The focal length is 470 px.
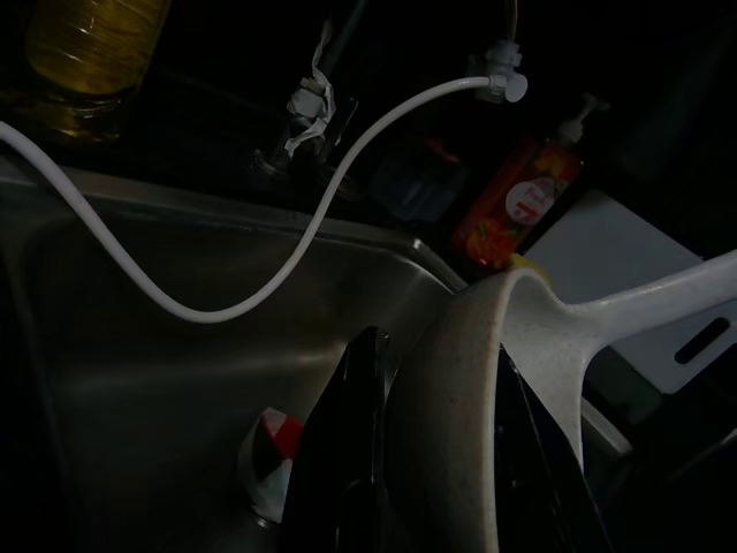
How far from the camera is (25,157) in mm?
307

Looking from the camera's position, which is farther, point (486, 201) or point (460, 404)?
point (486, 201)

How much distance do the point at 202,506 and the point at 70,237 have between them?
0.263 meters

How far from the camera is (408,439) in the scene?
2.96 inches

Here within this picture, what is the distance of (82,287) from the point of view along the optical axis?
348 mm

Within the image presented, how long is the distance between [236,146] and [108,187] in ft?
0.555

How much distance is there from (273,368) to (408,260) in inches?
9.12

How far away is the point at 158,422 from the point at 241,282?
0.157 meters

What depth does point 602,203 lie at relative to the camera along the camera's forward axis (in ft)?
2.647

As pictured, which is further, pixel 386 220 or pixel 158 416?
pixel 386 220

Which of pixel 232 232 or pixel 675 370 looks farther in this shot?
pixel 675 370

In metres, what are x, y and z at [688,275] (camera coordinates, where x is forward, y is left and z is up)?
(0.120, -0.080, -0.001)

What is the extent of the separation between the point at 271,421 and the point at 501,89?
406mm

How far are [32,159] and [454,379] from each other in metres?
0.344

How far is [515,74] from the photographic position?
48.3 centimetres

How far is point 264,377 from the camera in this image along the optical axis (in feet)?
1.879

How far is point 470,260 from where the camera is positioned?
0.707 metres

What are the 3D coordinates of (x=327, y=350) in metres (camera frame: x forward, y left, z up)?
(0.662, 0.065, -0.110)

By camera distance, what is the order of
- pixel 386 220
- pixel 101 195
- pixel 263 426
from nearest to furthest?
pixel 101 195, pixel 263 426, pixel 386 220

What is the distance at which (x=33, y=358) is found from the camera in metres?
0.209

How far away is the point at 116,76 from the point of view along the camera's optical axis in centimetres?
35.8

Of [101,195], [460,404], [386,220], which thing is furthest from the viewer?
[386,220]

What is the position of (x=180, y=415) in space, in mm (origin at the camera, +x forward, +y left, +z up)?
(473, 195, -144)
